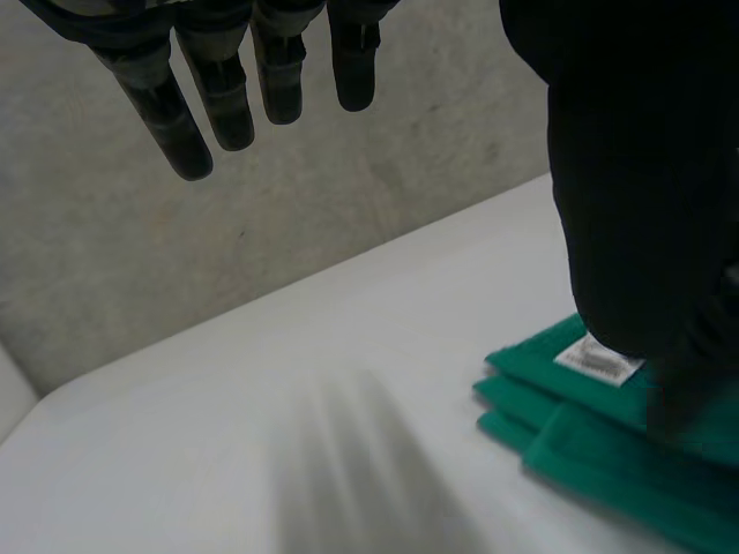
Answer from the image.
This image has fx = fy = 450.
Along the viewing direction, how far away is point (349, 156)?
About 0.687 metres
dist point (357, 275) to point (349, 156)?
About 0.188 metres
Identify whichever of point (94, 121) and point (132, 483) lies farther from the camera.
Point (94, 121)
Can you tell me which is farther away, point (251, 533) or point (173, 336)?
Point (173, 336)
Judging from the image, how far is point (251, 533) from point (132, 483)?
About 0.151 metres
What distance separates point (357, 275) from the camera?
About 0.638 metres
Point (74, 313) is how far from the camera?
About 0.640 metres
